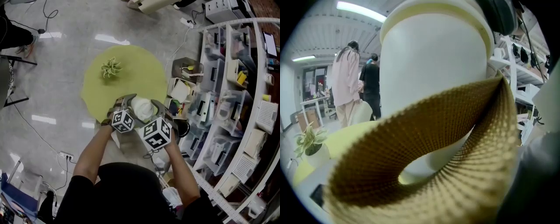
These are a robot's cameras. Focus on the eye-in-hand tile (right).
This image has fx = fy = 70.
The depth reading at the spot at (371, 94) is 107 centimeters.
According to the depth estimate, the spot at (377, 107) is 124 centimeters from the camera.
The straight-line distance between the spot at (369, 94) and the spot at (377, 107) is 33 centimeters.
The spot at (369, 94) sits 104 centimeters from the camera.
